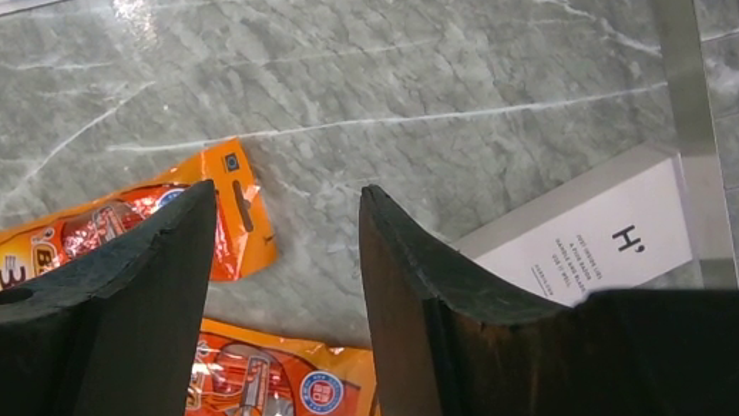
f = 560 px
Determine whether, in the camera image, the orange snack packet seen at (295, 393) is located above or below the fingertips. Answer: below
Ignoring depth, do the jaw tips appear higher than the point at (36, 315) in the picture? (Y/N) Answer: Y
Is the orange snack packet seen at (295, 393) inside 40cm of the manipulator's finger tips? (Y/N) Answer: Y
